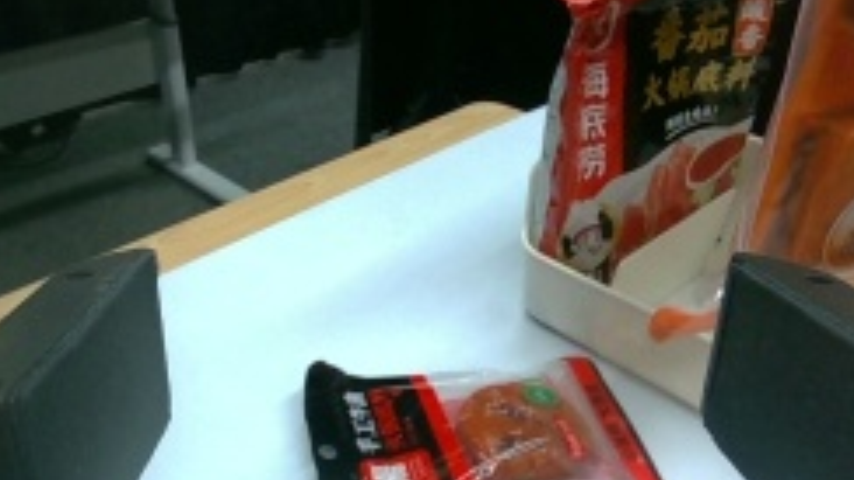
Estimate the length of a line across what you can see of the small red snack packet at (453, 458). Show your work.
True size ≈ 14.8 cm
Edge pixels: (317, 461), (646, 456)
Size in pixels = √((646 - 317)² + (461 - 456)²) = 329 px
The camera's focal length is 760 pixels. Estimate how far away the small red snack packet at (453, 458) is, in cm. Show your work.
Depth = focal length × true size / size in pixels = 760 × 14.8 / 329 = 34.2 cm
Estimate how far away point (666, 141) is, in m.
0.40
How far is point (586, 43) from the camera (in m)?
0.35
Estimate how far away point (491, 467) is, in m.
0.33
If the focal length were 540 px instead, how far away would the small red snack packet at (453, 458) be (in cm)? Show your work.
Depth = focal length × true size / size in pixels = 540 × 14.8 / 329 = 24.3 cm
